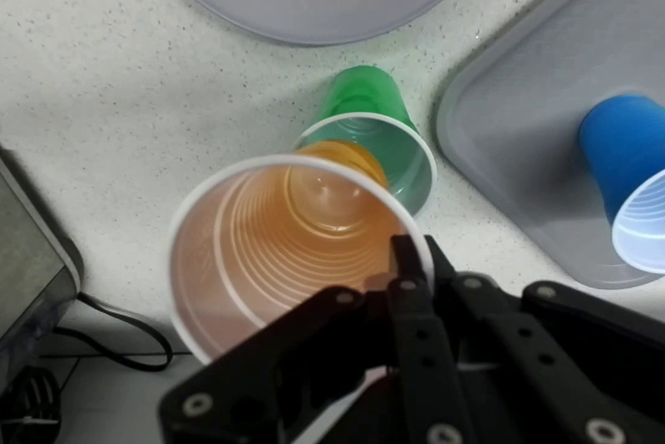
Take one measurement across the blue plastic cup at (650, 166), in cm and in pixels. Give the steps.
Actual span ~ 12.5 cm
Opposite edges: (650, 99), (650, 272)
Span in the image = 272 - 99 = 173 px
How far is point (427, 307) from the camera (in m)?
0.12
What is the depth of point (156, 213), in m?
0.47
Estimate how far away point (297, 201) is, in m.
0.24
